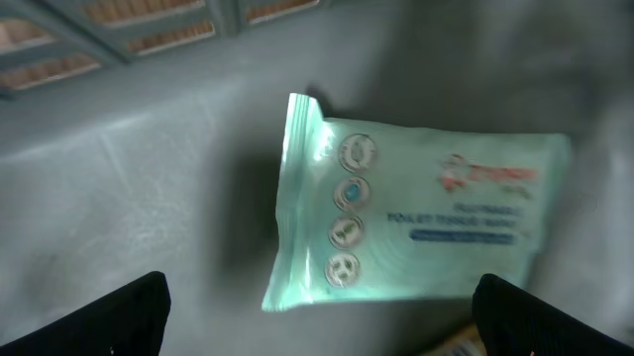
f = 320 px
[INFO] viewer distance to pixel 149,105: 0.12 meters
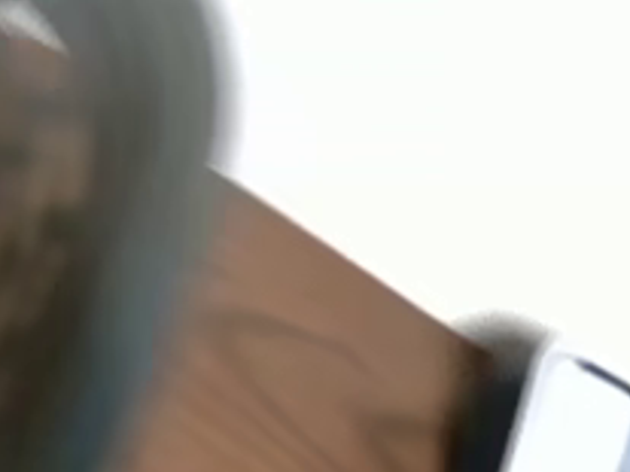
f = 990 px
[INFO] viewer distance to pixel 576,178: 0.58 meters
